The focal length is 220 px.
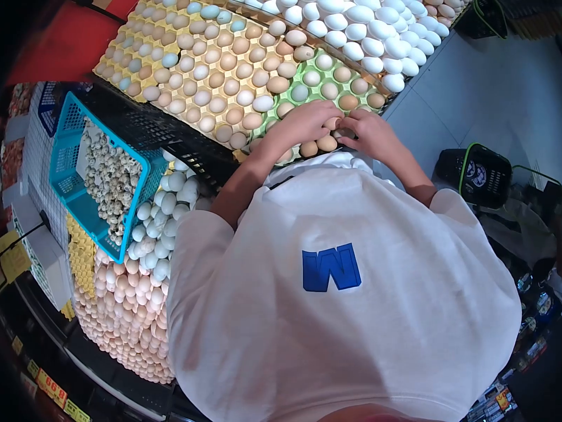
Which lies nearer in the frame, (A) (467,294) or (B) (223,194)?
(A) (467,294)

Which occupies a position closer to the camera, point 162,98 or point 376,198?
point 376,198

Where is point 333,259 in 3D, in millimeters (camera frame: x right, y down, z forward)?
(51, 47, 201)

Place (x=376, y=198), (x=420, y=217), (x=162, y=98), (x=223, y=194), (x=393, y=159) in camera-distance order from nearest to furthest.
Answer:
1. (x=420, y=217)
2. (x=376, y=198)
3. (x=393, y=159)
4. (x=223, y=194)
5. (x=162, y=98)

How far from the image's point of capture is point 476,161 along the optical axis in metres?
1.025

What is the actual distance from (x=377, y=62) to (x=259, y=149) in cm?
31.3

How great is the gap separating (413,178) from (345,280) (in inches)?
9.46

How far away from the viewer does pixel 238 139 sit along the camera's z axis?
1.446 ft

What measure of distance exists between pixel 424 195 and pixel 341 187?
17.1 cm

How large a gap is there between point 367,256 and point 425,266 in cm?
5.6

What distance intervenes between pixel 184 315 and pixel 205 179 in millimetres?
348

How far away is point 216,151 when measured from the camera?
498 millimetres

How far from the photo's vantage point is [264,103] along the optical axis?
1.357 ft

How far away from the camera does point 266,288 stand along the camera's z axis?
189 mm

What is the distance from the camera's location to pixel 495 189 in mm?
943

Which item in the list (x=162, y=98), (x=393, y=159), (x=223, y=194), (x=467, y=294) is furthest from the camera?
(x=162, y=98)

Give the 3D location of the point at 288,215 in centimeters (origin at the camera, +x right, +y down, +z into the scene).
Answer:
(1.0, 0.6, 28.9)

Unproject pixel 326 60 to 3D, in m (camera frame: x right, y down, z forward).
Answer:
(0.089, -0.336, 0.385)

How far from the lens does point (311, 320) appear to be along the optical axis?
6.16 inches

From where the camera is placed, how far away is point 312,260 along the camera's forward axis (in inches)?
8.10

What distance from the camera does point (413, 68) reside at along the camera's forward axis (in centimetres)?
32.2

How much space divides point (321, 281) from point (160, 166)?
0.517 meters
